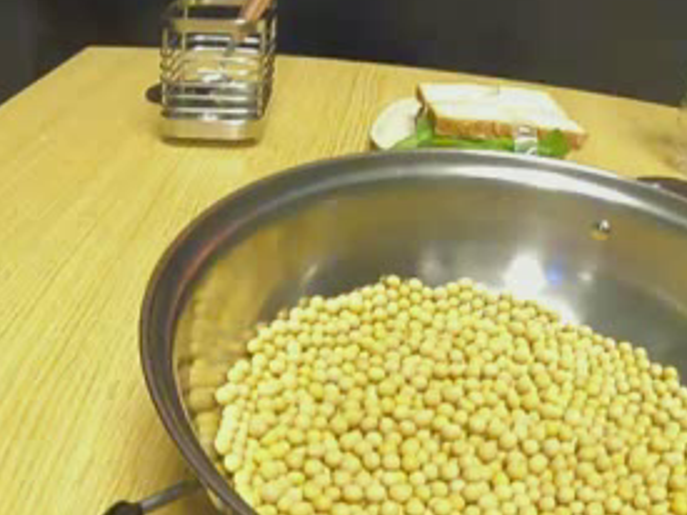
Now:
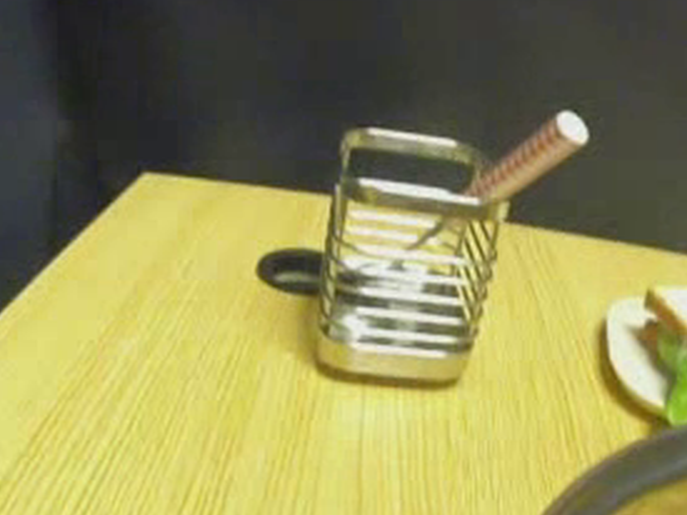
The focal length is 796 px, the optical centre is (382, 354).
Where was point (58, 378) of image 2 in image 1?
out of view
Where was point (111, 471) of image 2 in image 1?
[14, 197]
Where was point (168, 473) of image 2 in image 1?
[45, 196]
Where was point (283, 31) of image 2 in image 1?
out of view
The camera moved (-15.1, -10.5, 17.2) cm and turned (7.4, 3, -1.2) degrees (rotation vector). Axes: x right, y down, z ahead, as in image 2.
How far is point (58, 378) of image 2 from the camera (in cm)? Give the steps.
Same point in image 1: out of view, so can't triangulate
Depth by eye ≈ 31.4 cm
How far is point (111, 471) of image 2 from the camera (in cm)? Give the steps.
Same point in image 1: (14, 197)
Lens distortion: too large to triangulate
Depth by eye ≈ 27.3 cm
